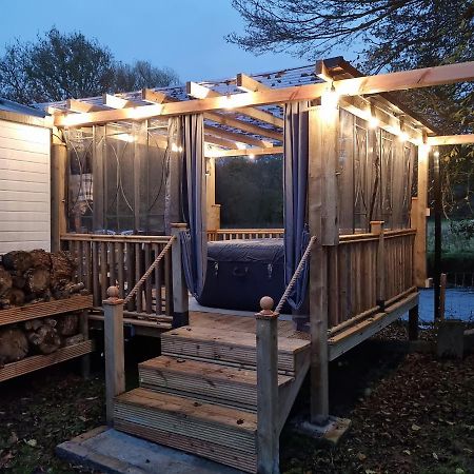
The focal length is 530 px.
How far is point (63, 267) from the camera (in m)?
5.262
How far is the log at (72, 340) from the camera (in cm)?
529.5
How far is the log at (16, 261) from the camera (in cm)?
475.4
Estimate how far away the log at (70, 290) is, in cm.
525.0
